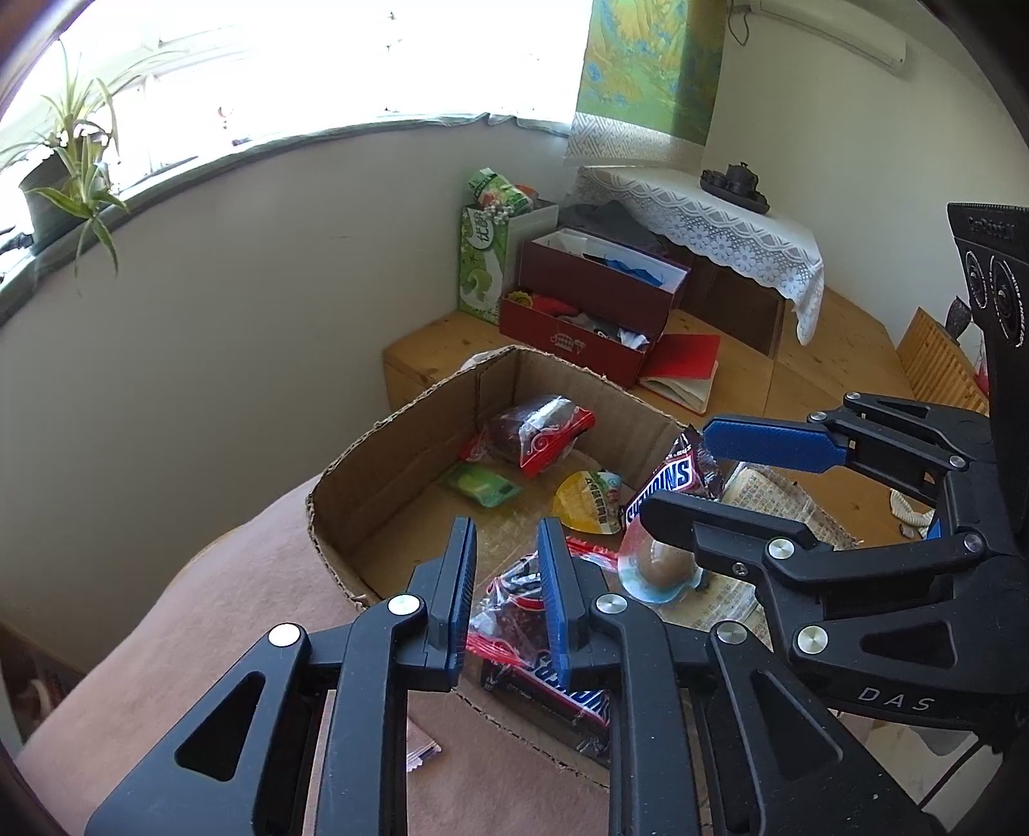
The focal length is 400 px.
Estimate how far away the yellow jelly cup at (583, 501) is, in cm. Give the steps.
Physical span ≈ 4.0 cm
Edge pixels: (552, 501), (620, 502)
Apparent span = √((620 − 552)² + (502 − 501)²) = 68 px
Distance from the camera = focal length × physical span / apparent span = 400 × 4.0 / 68 = 23.5 cm
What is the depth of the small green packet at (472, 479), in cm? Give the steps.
Physical span ≈ 4.1 cm
Edge pixels: (452, 469), (509, 499)
Apparent span = √((509 − 452)² + (499 − 469)²) = 64 px
Distance from the camera = focal length × physical span / apparent span = 400 × 4.1 / 64 = 25.6 cm
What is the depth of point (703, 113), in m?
1.283
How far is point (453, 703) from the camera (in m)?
0.156
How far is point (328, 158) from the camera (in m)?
0.434
